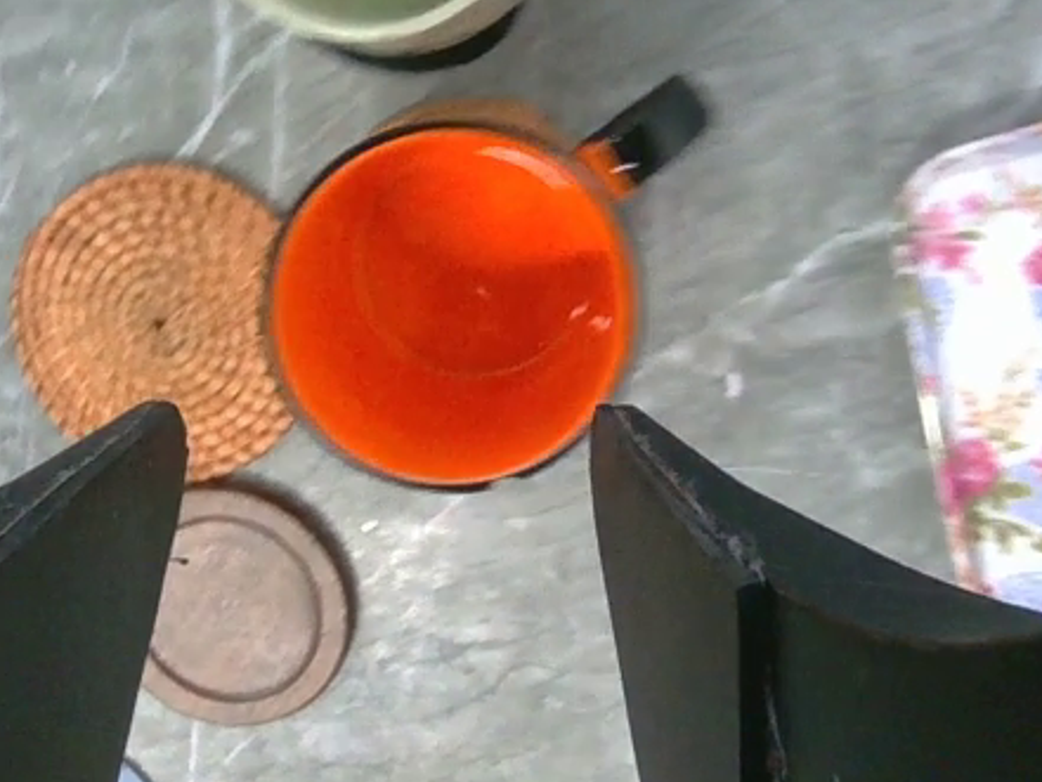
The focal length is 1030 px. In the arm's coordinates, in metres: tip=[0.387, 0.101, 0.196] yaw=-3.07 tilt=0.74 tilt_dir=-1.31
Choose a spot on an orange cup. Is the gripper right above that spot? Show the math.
Orange cup: at (452, 275)
Spot straight below the gripper: (500, 275)
Offset right in the image ≈ -0.014 m
Offset up in the image ≈ 0.000 m
Image right, in the arm's axes = (cos(yaw), sin(yaw)) = (cos(-3.07), sin(-3.07)) = (-0.997, -0.072)
Image up, in the arm's axes = (-sin(yaw), cos(yaw)) = (0.072, -0.997)
Move = offset right · image right + offset up · image up = -0.014 · (-0.997, -0.072) + 0.000 · (0.072, -0.997) = (0.014, 0.001) m
Goal = tip + move = (0.387, 0.101) + (0.014, 0.001) = (0.401, 0.102) m
Distance to move = √(0.014² + 0.001²) = 0.014 m
Lined up (within 0.02 m)? 0.014 < 0.02, so yes
